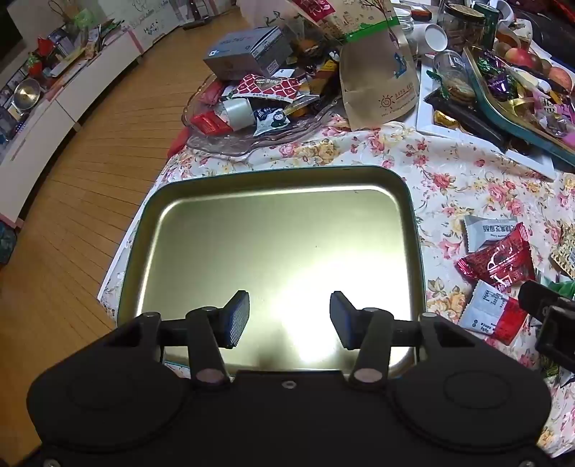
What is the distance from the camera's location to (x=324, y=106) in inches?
12.65

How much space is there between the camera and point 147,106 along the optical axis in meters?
1.03

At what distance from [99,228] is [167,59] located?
3.911ft

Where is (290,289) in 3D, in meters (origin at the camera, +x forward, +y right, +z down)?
(0.251, 0.000, 0.052)

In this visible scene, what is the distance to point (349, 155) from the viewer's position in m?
0.30

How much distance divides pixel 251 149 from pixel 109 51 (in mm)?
1747

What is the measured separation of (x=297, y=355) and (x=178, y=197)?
0.23 metres

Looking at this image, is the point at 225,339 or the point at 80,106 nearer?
the point at 225,339

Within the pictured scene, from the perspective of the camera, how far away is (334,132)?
0.32 meters

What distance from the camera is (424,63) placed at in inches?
13.72

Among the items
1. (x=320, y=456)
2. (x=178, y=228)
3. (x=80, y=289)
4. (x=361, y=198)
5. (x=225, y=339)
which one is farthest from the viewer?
(x=80, y=289)

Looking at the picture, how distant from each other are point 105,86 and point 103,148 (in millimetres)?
691

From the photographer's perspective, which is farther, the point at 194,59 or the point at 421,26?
the point at 194,59

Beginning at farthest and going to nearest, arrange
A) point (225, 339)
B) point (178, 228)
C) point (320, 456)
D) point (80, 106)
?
point (80, 106) → point (178, 228) → point (225, 339) → point (320, 456)

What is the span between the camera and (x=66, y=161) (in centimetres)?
104.4

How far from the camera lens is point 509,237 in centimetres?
19.5

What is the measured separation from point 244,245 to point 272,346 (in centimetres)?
10.8

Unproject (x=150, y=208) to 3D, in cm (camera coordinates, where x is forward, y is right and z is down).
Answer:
(29.6, -17.2, -3.1)

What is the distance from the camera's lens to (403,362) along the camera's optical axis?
7.80 inches

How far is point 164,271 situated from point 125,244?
8.5 cm

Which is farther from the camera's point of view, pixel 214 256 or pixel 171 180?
pixel 171 180

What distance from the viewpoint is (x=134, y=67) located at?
4.563 ft

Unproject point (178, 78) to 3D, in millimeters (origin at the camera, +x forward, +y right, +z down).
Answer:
(1092, -558, -781)
